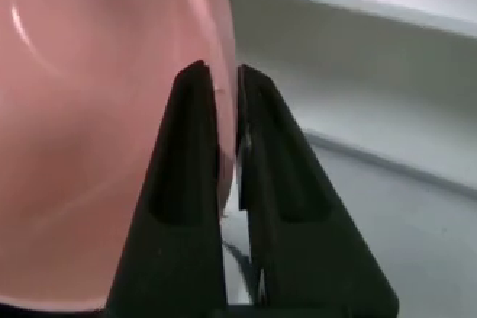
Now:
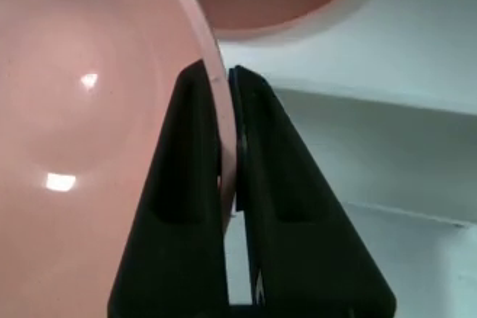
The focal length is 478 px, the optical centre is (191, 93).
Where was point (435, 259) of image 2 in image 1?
out of view
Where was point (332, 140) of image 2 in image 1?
[411, 111]
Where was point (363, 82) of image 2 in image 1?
[472, 19]
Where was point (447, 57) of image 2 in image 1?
out of view
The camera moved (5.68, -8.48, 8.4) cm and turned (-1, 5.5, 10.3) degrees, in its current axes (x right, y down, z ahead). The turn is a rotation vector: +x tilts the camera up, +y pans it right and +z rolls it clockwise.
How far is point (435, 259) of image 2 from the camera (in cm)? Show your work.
Same point in image 1: out of view, so can't triangulate
Depth by eye ≈ 58.2 cm
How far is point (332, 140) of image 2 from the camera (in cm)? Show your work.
Same point in image 1: (411, 111)
Lens distortion: small
With the camera's turn undone = (411, 111) rotated by (1, -5.5, -10.3) degrees = (357, 68)
Disparity in y = 68 - 140 = -72 px
Pixels from centre = 68 - 93 = -25 px
Depth = (focal length · move down - pixels from centre · move ahead) / disparity = (478 · (-8.48) - (-25) · 8.4) / (-72) = (-4053.44 - (-210)) / (-72) = -3843.44 / (-72) = 53.4 cm
